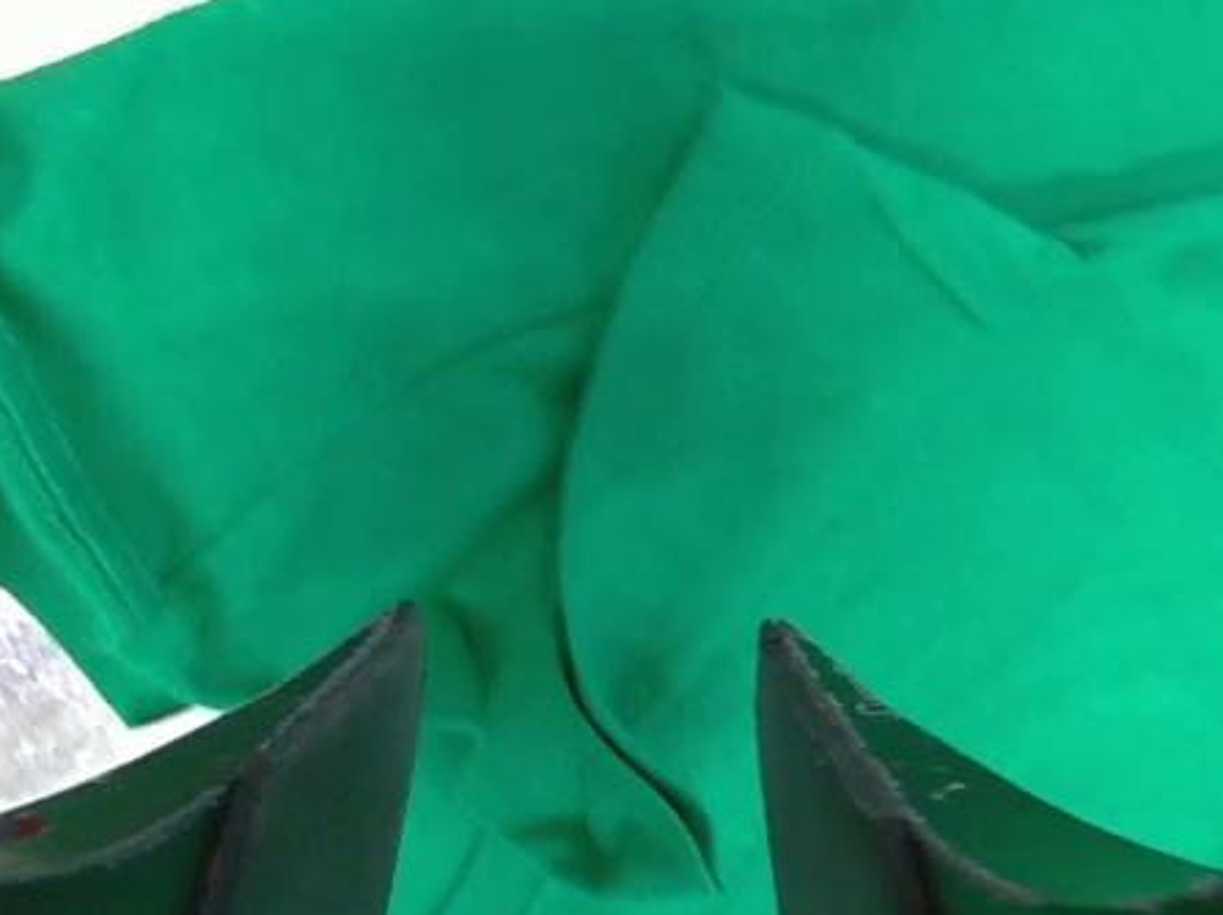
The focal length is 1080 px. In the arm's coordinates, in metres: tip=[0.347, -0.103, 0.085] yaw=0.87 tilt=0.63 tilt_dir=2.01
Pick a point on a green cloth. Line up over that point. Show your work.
Green cloth: pixel (960, 265)
Going straight down, the gripper lands at: (503, 498)
Gap right in the image: about 0.094 m
Gap up in the image: about 0.044 m
Image right, in the arm's axes = (cos(yaw), sin(yaw)) = (cos(0.87), sin(0.87)) = (0.645, 0.764)
Image up, in the arm's axes = (-sin(yaw), cos(yaw)) = (-0.764, 0.645)
Move = gap right * image right + gap up * image up = 0.094 * (0.645, 0.764) + 0.044 * (-0.764, 0.645) = (0.027, 0.100) m
New position = tip + move = (0.347, -0.103) + (0.027, 0.100) = (0.374, -0.003) m
Distance to move = sqrt(0.027^2 + 0.100^2) = 0.104 m
Already lined up (within 0.02 m)? 0.104 >= 0.02, so no
